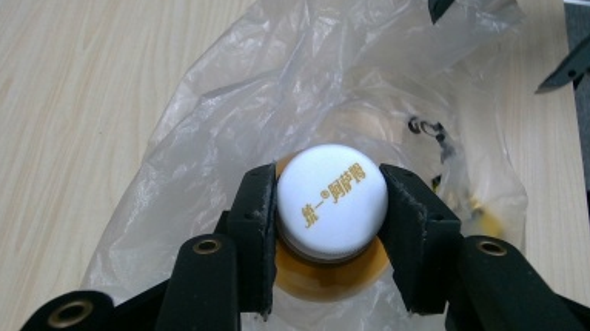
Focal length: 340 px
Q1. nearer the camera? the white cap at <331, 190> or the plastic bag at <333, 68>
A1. the white cap

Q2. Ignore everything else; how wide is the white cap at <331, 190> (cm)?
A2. 3.0 cm

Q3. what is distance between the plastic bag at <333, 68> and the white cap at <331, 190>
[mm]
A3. 127 mm

